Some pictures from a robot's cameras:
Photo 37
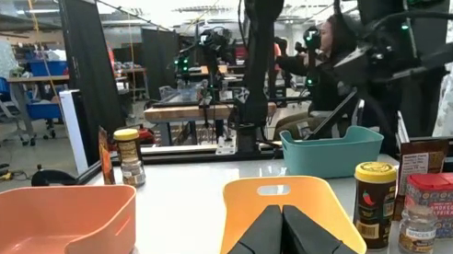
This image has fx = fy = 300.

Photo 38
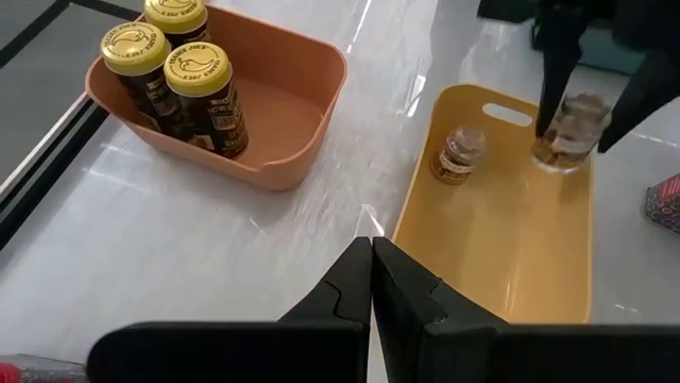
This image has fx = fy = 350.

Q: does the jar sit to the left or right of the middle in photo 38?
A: left
